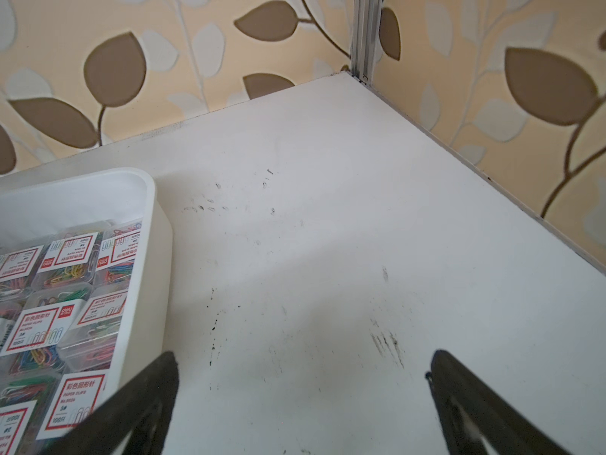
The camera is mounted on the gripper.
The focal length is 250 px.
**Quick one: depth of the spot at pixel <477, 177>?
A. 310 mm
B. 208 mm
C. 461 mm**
A

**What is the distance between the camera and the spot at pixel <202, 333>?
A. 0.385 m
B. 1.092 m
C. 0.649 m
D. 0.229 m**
D

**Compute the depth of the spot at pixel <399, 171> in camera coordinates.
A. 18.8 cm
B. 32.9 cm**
B

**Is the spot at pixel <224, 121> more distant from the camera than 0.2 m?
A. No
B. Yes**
B

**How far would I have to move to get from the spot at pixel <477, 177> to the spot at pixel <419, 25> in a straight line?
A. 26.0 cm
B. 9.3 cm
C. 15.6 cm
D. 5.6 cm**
A

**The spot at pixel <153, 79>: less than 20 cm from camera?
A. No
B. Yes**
A

